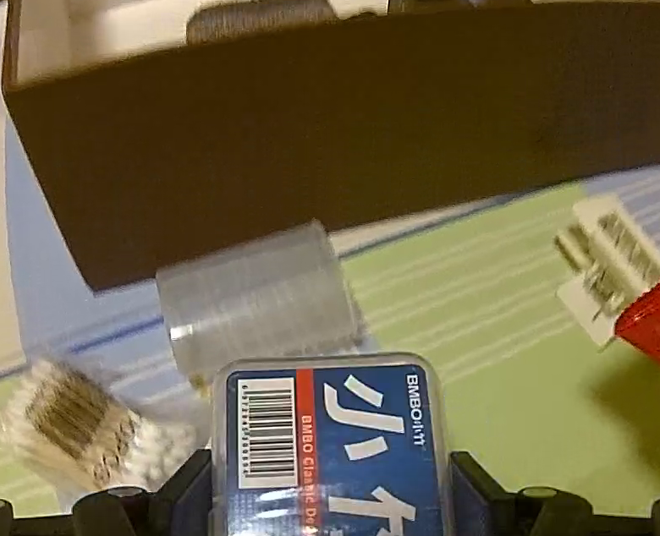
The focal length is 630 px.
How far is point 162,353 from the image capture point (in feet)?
0.843

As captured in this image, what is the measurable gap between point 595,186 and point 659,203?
41 mm

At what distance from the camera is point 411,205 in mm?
295

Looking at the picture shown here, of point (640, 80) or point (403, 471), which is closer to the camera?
point (403, 471)

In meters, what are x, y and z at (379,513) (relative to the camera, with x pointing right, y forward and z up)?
(0.011, 0.127, -0.052)

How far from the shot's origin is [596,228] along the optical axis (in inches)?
10.73

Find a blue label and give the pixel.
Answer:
(330, 468)

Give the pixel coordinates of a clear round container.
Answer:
(258, 299)

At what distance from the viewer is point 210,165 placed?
0.231 meters

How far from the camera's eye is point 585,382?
0.256 m

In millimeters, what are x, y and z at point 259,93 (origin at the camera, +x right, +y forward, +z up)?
(-24, 210, 60)

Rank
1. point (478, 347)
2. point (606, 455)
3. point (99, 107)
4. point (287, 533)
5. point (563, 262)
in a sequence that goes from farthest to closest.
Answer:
point (563, 262) > point (478, 347) > point (606, 455) > point (99, 107) > point (287, 533)

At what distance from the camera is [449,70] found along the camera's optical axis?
0.229 m

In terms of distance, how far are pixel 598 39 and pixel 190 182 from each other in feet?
0.579

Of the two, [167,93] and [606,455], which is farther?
[606,455]

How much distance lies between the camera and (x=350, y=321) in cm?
25.5

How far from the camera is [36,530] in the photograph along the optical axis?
86mm

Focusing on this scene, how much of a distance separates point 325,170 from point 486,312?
0.095 meters

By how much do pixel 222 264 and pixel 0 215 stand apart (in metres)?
0.136
